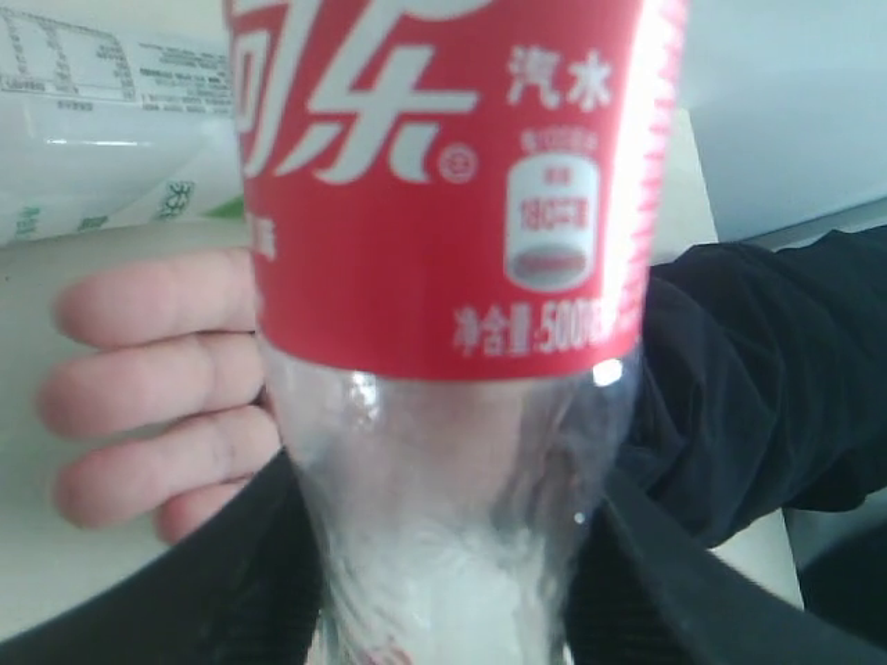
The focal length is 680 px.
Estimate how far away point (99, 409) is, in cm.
12.7
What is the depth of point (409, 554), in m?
0.080
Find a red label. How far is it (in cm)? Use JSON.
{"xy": [453, 158], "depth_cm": 6.2}
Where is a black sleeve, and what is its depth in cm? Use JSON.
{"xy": [762, 414], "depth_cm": 30.4}
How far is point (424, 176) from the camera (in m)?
0.063
